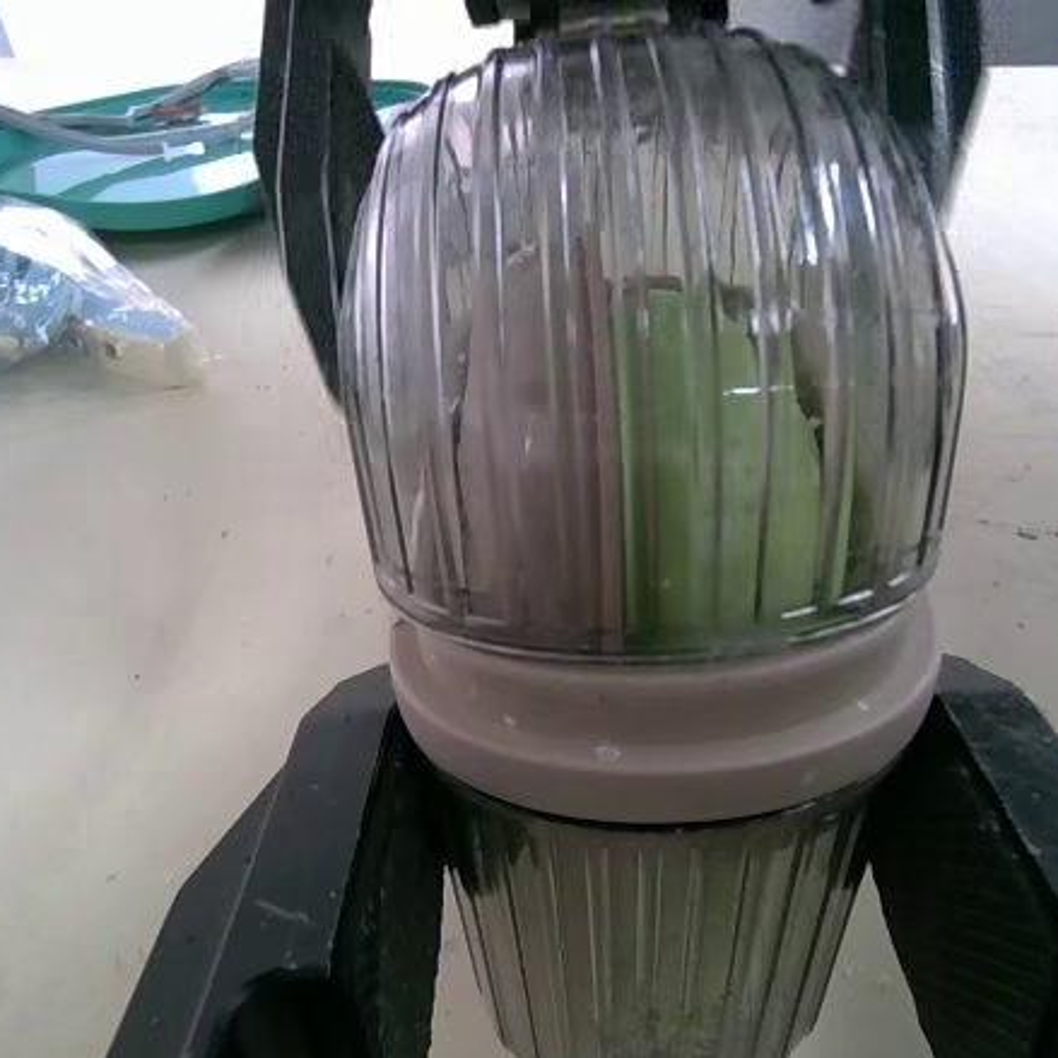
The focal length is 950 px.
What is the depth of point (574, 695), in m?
0.063
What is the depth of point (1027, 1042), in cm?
6.1
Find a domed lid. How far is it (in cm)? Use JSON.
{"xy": [526, 379], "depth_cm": 6.0}
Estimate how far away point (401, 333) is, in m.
0.063
